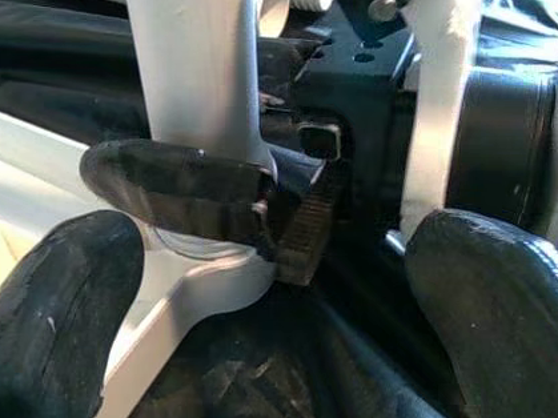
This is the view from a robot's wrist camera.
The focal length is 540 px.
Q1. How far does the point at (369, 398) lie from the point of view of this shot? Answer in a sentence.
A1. In camera coordinates, the point at (369, 398) has a depth of 183 mm.

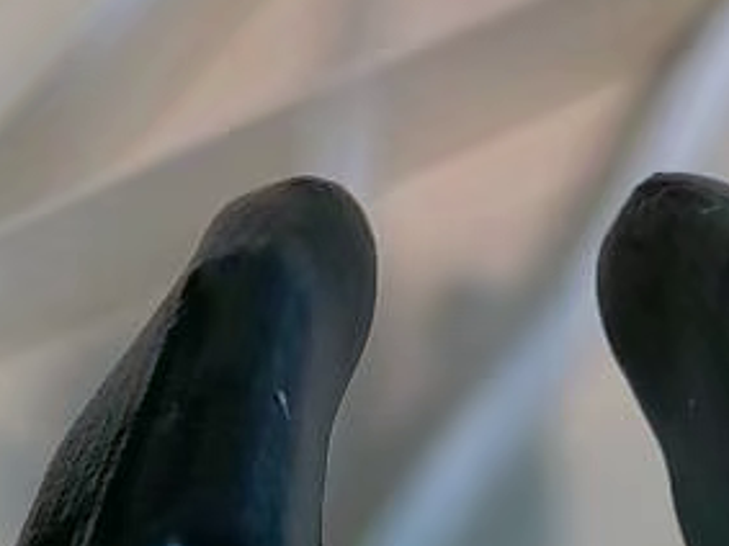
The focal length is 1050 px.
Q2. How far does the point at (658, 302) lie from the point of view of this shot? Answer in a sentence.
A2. In camera coordinates, the point at (658, 302) has a depth of 88 mm.

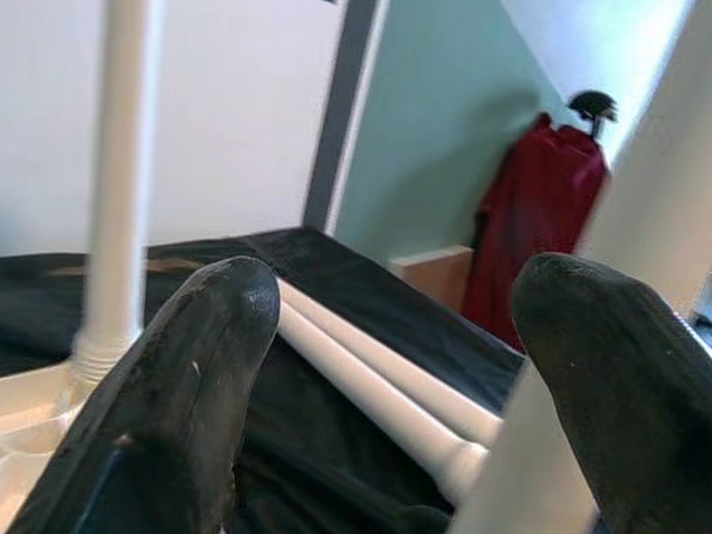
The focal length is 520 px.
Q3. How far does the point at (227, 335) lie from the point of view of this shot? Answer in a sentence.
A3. In camera coordinates, the point at (227, 335) has a depth of 75 mm.

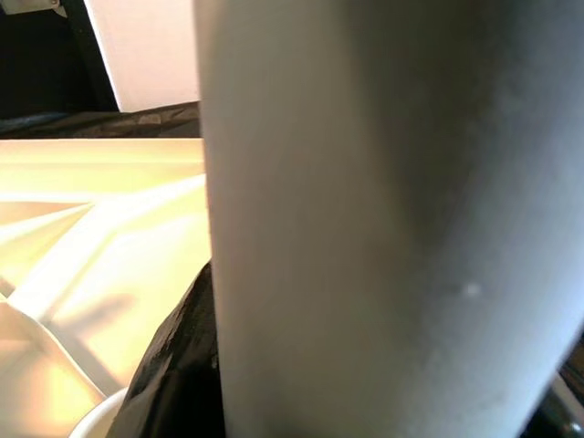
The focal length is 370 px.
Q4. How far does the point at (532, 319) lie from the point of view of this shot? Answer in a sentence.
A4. In camera coordinates, the point at (532, 319) has a depth of 59 mm.

